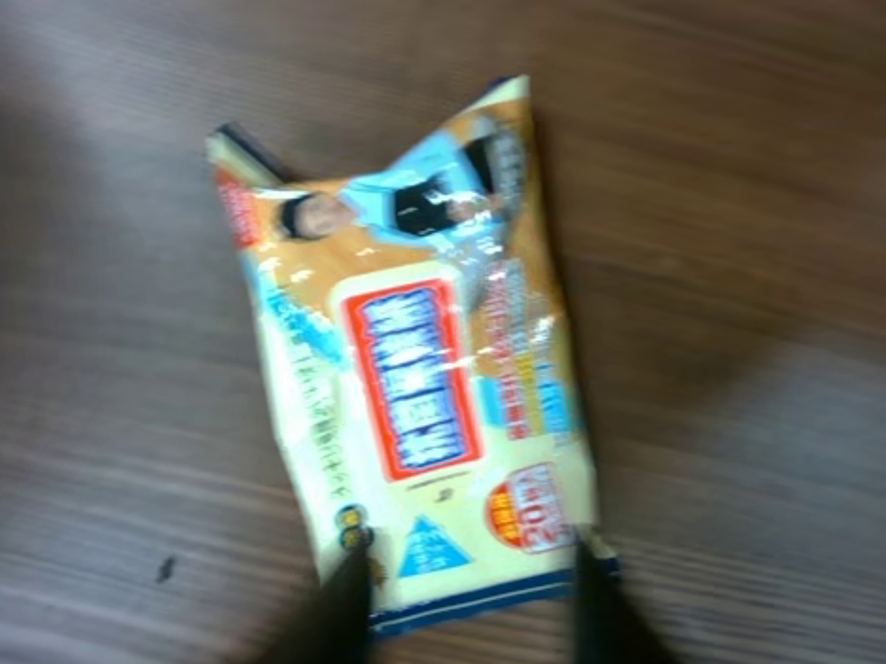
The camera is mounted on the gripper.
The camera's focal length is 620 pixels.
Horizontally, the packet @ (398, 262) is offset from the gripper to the left.
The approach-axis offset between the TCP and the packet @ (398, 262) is 161 mm.
